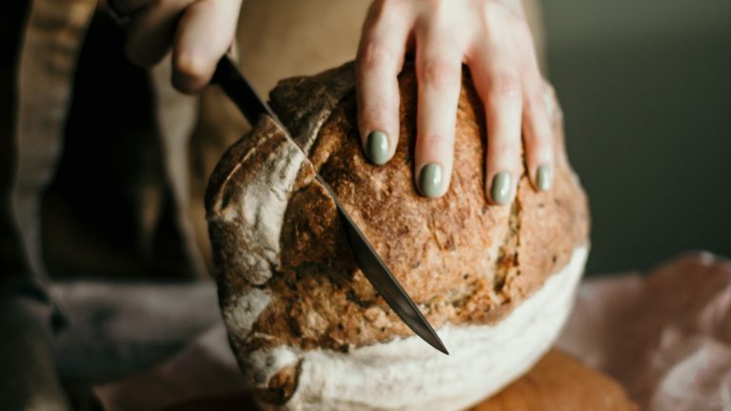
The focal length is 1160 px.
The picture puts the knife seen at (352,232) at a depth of 57.9 cm.
